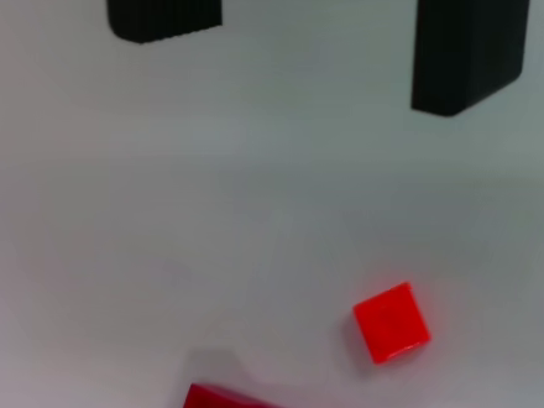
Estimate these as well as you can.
### To pick up the bright red block located at x=388, y=318, how wide is it across? Use millimetres. No need to be exact.
15 millimetres

